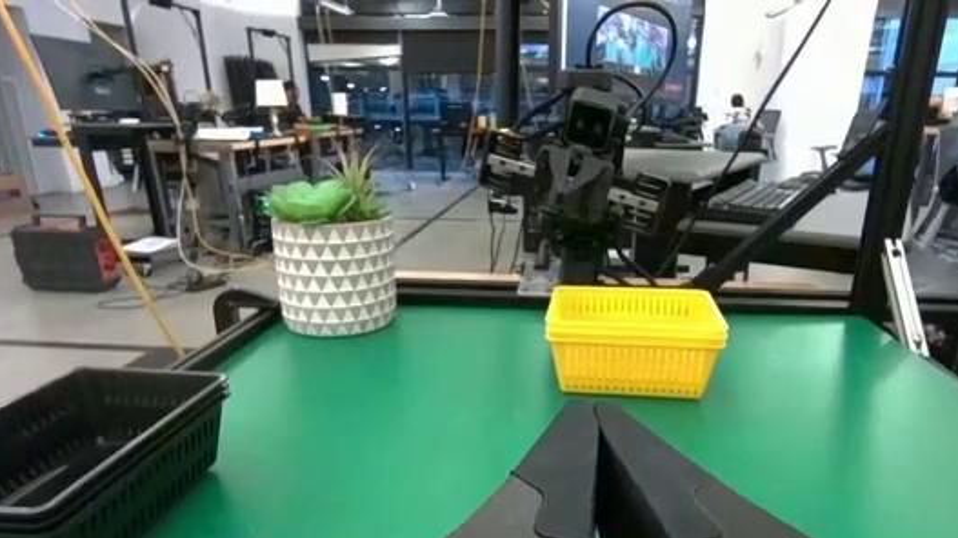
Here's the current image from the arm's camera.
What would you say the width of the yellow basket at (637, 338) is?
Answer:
Roughly 0.149 meters.
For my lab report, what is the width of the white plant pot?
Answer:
Roughly 0.127 meters.
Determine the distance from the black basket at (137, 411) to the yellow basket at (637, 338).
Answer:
Roughly 0.385 meters.
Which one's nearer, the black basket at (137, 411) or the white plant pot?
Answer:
The black basket.
